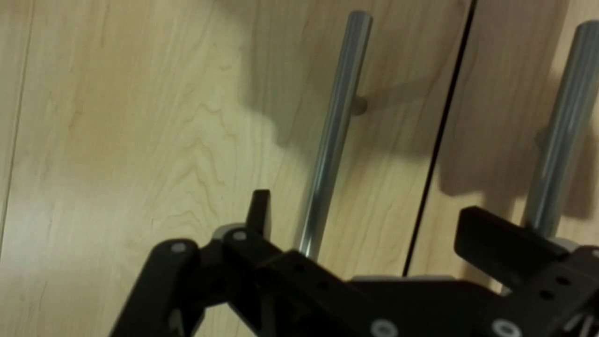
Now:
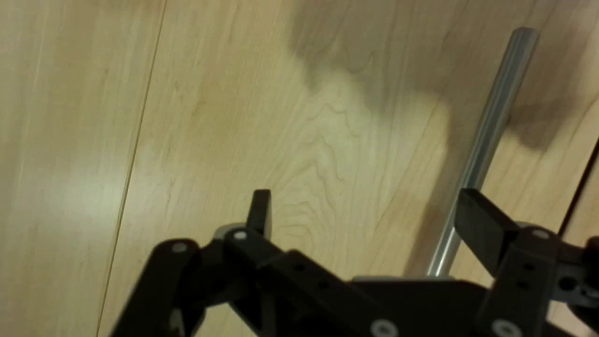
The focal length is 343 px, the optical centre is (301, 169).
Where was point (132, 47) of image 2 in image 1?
[1, 56]
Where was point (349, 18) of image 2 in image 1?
[216, 13]
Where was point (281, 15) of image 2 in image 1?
[151, 13]
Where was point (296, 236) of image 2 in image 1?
hidden
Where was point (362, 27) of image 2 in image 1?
[229, 22]
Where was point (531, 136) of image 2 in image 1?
[386, 121]
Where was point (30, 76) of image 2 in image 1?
out of view
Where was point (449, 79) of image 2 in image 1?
[311, 70]
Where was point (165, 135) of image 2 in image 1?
[42, 152]
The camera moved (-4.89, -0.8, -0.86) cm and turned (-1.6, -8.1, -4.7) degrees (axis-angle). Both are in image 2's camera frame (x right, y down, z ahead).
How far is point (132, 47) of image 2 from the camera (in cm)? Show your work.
In image 1: (1, 56)
Lens distortion: small
Corrected for the turn = (1, 56) rotated by (1.6, 8.1, 4.7) degrees = (84, 37)
Parallax in x = 84 - 132 = -48 px
Pixels from centre = 84 - 301 = -217 px
Depth = (focal length × move right - pixels from centre × move ahead) / parallax = (343 × (-4.89) - (-217) × (-0.86)) / (-48) = (-1677.27 - 186.62) / (-48) = -1863.89 / (-48) = 38.8 cm
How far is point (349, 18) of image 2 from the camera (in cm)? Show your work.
In image 1: (216, 13)
Lens distortion: small
Corrected for the turn = (216, 13) rotated by (1.6, 8.1, 4.7) degrees = (278, 0)
Parallax in x = 278 - 349 = -71 px
Pixels from centre = 278 - 301 = -23 px
Depth = (focal length × move right - pixels from centre × move ahead) / parallax = (343 × (-4.89) - (-23) × (-0.86)) / (-71) = (-1677.27 - 19.78) / (-71) = -1697.05 / (-71) = 23.9 cm
